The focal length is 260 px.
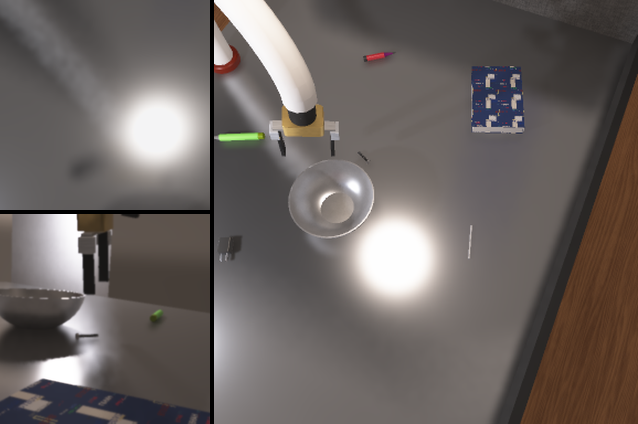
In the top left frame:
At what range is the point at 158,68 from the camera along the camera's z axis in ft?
0.727

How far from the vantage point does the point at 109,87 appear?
0.224m

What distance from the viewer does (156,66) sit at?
8.74 inches

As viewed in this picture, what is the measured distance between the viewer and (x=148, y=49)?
0.223m

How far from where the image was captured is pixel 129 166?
21.9cm
